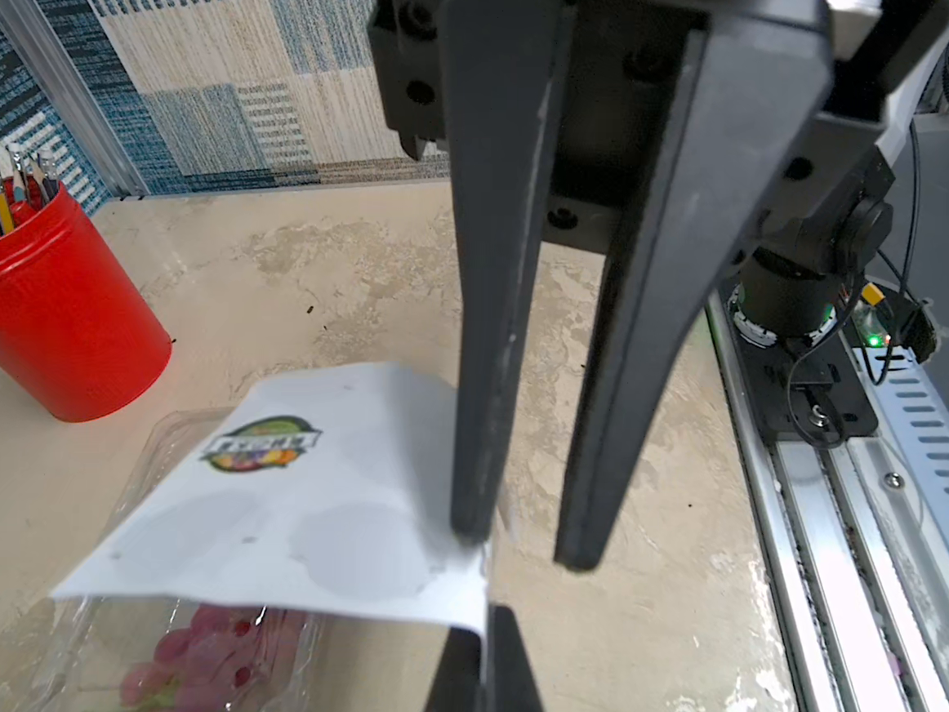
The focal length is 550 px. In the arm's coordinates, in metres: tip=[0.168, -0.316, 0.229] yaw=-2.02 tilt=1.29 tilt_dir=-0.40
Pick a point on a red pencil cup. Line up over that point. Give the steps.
Red pencil cup: at (40, 295)
Going straight down, the gripper lands at: (491, 636)
Gap right in the image ≈ -0.333 m
Gap up in the image ≈ 0.259 m
Image right, in the arm's axes = (cos(yaw), sin(yaw)) = (cos(-2.02), sin(-2.02)) = (-0.434, -0.901)
Image up, in the arm's axes = (-sin(yaw), cos(yaw)) = (0.901, -0.434)
Move = gap right × image right + gap up × image up = -0.333 × (-0.434, -0.901) + 0.259 × (0.901, -0.434) = (0.378, 0.188) m
Target = tip + move = (0.168, -0.316) + (0.378, 0.188) = (0.546, -0.128) m
Distance to move = √(0.378² + 0.188²) = 0.422 m
Lined up before moving (within 0.02 m)? 0.422 ≥ 0.02, so no
